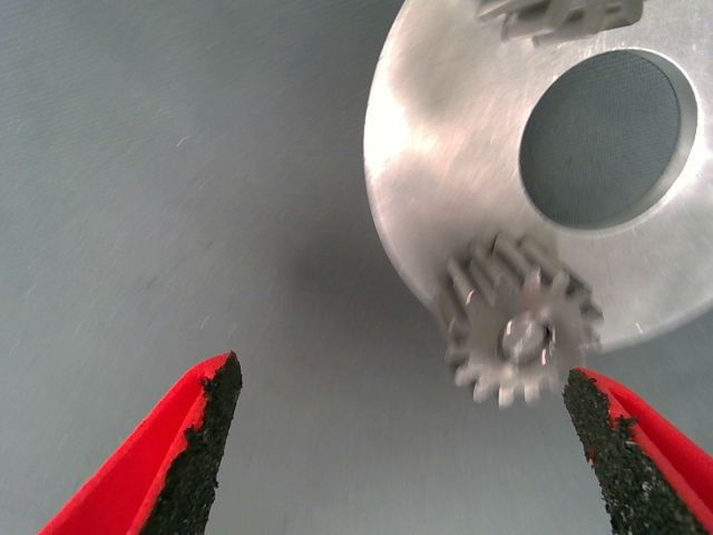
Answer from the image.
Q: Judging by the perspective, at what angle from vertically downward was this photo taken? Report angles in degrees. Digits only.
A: 24
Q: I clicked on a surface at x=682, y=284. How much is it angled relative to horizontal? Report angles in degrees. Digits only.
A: 3
